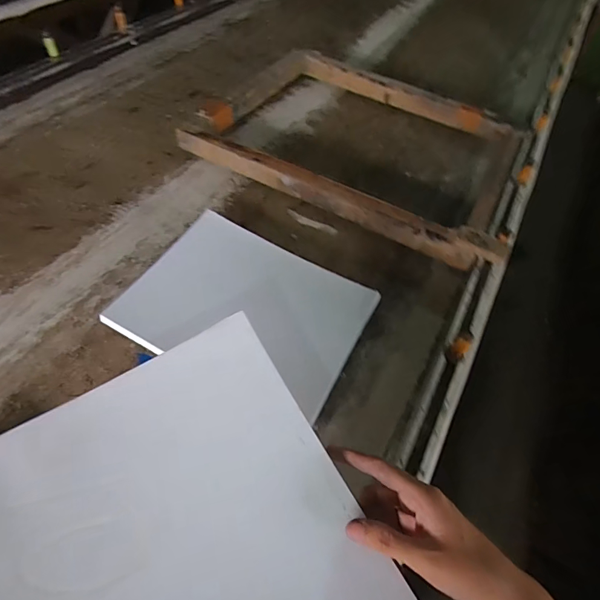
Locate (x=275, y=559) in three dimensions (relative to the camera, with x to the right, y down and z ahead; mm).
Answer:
(-16, 174, 270)

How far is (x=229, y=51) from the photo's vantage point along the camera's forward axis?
929 millimetres

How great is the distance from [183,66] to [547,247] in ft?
5.43

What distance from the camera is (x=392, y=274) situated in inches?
22.44

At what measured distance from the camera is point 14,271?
52.0cm

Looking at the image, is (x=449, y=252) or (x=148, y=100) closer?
(x=449, y=252)

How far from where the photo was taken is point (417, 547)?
26.3 cm

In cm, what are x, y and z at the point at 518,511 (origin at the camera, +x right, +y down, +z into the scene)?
(58.3, 56.3, 107.6)

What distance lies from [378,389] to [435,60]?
896 mm

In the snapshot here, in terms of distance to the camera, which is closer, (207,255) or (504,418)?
(207,255)

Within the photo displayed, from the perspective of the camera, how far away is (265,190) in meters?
0.66

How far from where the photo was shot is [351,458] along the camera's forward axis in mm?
310

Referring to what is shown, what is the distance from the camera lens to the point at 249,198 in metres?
0.64

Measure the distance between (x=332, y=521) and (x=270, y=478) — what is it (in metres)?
0.05

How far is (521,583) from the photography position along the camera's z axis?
25.4cm

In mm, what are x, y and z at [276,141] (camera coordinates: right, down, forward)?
(-42, -290, 736)

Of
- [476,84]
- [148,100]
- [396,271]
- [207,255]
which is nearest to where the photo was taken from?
[207,255]

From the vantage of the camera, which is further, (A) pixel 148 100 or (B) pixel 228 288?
(A) pixel 148 100

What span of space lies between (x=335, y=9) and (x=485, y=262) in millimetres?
1118

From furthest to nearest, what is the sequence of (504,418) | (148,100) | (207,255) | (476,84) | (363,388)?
(504,418), (476,84), (148,100), (207,255), (363,388)

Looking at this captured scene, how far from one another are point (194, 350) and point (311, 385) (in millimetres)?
163

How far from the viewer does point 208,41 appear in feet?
3.23

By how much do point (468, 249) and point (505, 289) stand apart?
5.517 feet
